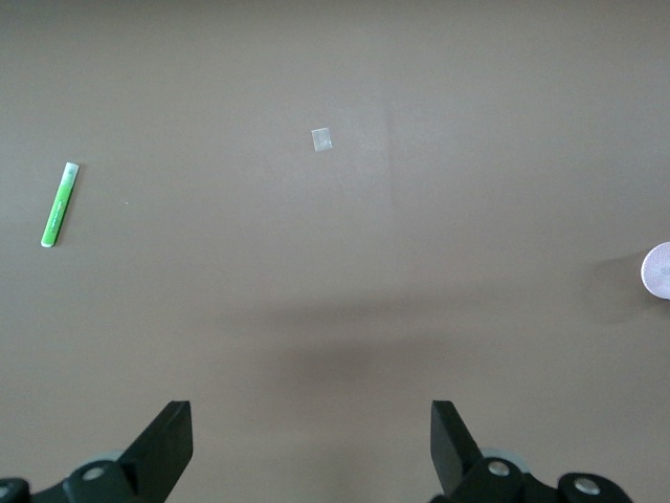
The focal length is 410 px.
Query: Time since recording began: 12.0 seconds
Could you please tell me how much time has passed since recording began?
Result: 12.0 seconds have passed since recording began.
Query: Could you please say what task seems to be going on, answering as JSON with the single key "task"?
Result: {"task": "unclear; the gripper is open above a surface and holding nothing"}
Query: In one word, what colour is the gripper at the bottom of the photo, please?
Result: Black
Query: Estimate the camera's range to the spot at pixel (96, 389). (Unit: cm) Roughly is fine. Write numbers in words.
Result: Sixty-two centimetres
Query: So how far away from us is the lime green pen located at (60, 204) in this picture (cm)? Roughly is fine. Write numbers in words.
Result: Fifty-nine centimetres
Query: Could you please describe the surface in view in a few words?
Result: A plain, smooth greyish-beige surface
